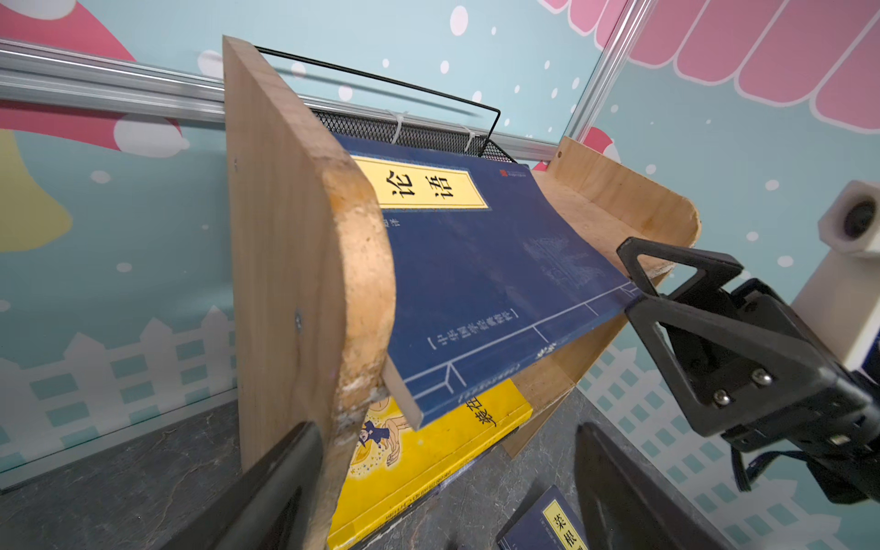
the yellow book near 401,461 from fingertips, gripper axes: 3.2 centimeters to the left; 14.3 centimeters down; 8.7 centimeters forward.
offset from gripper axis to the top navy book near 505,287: 3.1 centimeters to the right; 1.3 centimeters up.
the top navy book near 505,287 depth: 14.8 centimeters.
